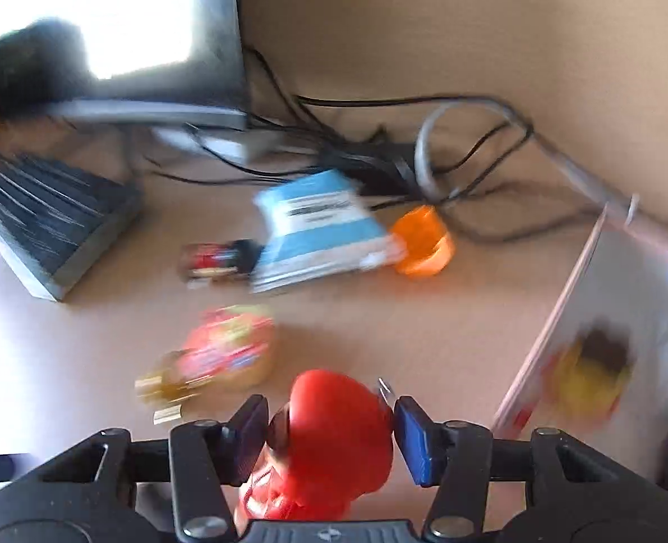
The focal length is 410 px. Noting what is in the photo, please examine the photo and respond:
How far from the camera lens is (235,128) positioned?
329mm

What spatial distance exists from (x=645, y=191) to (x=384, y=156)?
0.238m

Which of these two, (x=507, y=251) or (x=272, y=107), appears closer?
(x=507, y=251)

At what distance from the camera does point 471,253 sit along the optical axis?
32.0 centimetres

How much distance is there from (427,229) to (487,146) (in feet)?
0.413

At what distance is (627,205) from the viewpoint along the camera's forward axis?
286 millimetres

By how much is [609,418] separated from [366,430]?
0.182 meters

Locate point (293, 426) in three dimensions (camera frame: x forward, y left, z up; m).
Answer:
(0.118, 0.012, -0.046)

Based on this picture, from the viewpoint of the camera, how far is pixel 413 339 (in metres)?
0.266

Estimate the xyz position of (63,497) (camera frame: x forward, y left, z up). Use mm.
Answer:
(52, 46, -37)

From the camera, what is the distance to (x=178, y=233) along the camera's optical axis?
0.378 m

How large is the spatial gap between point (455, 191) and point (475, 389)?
20.4 cm

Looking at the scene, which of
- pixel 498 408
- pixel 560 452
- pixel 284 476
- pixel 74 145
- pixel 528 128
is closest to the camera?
pixel 560 452

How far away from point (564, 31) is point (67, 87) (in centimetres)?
58.0

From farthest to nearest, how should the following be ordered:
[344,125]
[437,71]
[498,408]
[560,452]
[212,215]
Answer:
[344,125], [212,215], [437,71], [498,408], [560,452]

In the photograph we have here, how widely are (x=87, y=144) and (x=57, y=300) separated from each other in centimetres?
35.7

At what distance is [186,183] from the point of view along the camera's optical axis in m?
0.449

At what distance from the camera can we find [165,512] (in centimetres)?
17.3

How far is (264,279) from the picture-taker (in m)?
0.302

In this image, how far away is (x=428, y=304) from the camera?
0.942 ft

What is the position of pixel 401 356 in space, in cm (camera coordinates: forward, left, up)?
(25.8, -4.2, -5.3)

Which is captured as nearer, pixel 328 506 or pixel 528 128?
pixel 328 506

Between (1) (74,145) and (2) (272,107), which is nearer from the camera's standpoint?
(2) (272,107)
